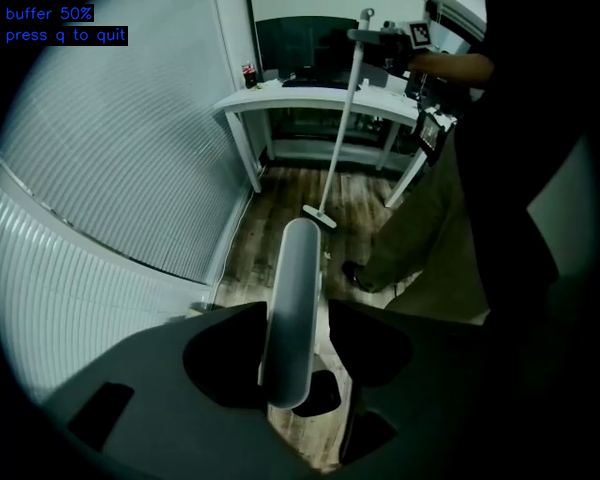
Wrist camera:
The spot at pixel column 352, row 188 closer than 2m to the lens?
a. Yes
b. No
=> a
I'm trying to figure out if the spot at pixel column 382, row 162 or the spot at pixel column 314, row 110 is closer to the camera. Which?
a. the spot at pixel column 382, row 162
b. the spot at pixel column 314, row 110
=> a
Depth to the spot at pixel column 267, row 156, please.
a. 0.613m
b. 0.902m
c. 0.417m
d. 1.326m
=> d
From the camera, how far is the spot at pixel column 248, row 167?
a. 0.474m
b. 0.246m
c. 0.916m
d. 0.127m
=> c
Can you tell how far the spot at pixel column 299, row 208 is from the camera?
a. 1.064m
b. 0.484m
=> a
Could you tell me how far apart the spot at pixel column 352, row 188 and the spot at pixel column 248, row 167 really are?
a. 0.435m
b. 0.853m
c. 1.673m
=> b
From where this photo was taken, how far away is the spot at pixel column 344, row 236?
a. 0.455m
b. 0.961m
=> b
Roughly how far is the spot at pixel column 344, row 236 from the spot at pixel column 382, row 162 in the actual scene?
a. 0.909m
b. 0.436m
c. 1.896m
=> a
